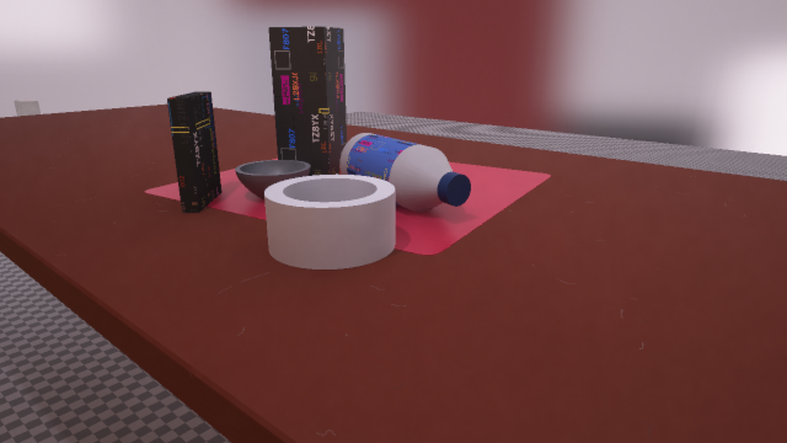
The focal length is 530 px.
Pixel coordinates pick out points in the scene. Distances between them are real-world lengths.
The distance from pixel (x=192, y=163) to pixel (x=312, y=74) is 16.1 cm.
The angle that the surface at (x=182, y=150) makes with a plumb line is 0°.
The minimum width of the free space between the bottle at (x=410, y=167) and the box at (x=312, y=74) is 1.7 cm.
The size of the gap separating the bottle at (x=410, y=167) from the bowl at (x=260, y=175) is 3.3 cm.
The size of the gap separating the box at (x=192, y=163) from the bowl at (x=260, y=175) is 2.4 cm.
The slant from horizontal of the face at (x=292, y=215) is 90°.
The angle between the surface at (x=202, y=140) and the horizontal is 90°.
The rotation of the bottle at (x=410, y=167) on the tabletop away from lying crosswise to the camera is 55°.
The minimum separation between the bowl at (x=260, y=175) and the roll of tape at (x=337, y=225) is 7.8 cm.
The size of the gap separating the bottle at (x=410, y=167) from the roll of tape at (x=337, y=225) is 4.0 cm.
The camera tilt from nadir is 72°.
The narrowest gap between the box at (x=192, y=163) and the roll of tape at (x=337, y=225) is 11.6 cm.
